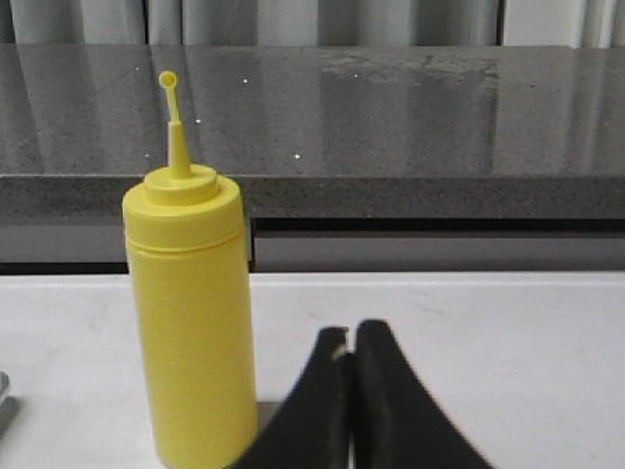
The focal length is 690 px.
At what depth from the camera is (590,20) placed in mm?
1074

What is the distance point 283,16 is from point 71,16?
1.174ft

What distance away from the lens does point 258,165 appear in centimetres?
60.4

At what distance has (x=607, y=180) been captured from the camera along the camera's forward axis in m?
0.562

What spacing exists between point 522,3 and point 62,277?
2.721 feet

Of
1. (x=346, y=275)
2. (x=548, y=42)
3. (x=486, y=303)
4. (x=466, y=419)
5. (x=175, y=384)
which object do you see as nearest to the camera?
(x=175, y=384)

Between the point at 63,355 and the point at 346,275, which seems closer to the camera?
the point at 63,355

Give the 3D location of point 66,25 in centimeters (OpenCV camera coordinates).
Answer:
(-41.7, -35.5, 117.9)

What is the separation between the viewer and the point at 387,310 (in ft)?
1.843

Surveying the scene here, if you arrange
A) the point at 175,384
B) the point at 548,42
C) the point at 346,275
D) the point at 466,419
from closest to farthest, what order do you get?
1. the point at 175,384
2. the point at 466,419
3. the point at 346,275
4. the point at 548,42

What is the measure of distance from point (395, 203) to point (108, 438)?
286 millimetres

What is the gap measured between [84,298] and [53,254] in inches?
2.94

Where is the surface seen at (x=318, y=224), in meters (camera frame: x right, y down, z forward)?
(0.006, -0.010, 0.629)

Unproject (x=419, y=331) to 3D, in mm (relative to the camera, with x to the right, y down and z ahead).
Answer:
(83, 75, 534)

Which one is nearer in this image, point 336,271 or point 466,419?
point 466,419

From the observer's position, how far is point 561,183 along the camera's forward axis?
566 millimetres

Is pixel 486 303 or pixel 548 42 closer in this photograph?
pixel 486 303

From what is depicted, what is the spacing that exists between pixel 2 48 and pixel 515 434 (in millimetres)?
960

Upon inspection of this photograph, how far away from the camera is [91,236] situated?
2.075 feet

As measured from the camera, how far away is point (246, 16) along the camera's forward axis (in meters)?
1.180

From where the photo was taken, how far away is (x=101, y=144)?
2.156 ft

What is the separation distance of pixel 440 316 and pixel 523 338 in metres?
0.067

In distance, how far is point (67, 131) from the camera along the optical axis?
69.3cm
